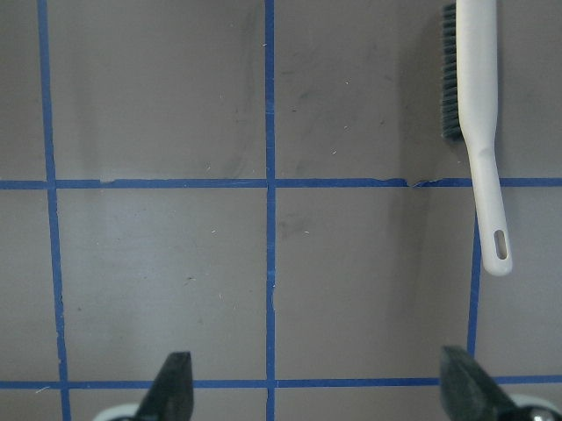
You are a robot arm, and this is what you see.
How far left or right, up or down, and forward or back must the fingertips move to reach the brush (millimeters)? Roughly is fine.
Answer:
164 to the right; 133 up; 246 forward
